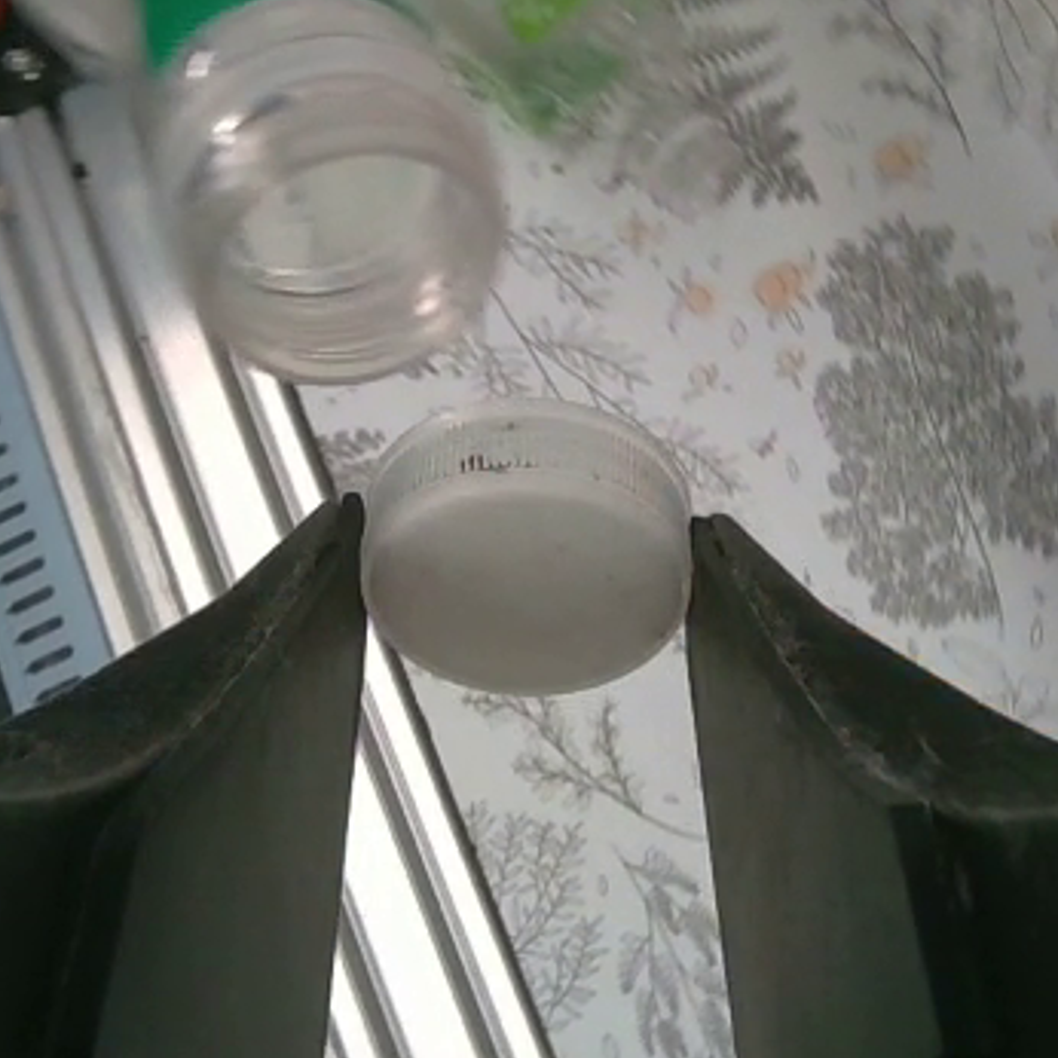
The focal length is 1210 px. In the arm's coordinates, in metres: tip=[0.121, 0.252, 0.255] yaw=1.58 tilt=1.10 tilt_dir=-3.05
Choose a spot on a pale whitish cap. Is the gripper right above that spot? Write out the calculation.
Pale whitish cap: pixel (527, 561)
Going straight down, the gripper lands at: (530, 535)
Offset right in the picture ≈ 0.002 m
Offset up in the picture ≈ -0.004 m
Picture right, in the arm's axes = (cos(yaw), sin(yaw)) = (cos(1.58), sin(1.58)) = (-0.009, 1.000)
Picture up, in the arm's axes = (-sin(yaw), cos(yaw)) = (-1.000, -0.009)
Move = offset right × picture right + offset up × picture up = 0.002 × (-0.009, 1.000) + (-0.004) × (-1.000, -0.009) = (0.004, 0.002) m
Goal = tip + move = (0.121, 0.252) + (0.004, 0.002) = (0.125, 0.254) m
Distance to move = √(0.004² + 0.002²) = 0.004 m
Lined up (within 0.02 m)? 0.004 < 0.02, so yes
